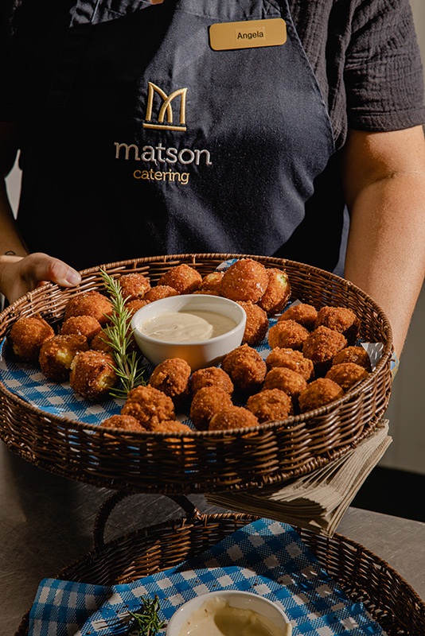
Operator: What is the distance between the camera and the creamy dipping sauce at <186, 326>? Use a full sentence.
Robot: The camera sees the creamy dipping sauce at <186, 326> at a depth of 770 millimetres.
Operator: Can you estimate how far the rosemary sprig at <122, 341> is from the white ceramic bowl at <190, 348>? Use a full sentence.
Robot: The rosemary sprig at <122, 341> lies at a distance from the white ceramic bowl at <190, 348> of about 62 millimetres.
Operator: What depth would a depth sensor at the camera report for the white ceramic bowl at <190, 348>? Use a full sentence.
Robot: In this image, the depth of the white ceramic bowl at <190, 348> is roughly 729 millimetres.
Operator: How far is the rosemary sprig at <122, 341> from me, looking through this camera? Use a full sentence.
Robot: From the look of it, the rosemary sprig at <122, 341> is 753 millimetres from the camera.
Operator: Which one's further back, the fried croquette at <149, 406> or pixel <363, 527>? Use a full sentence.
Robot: Checking the fried croquette at <149, 406> against pixel <363, 527>, the farther from the camera turns out to be pixel <363, 527>.
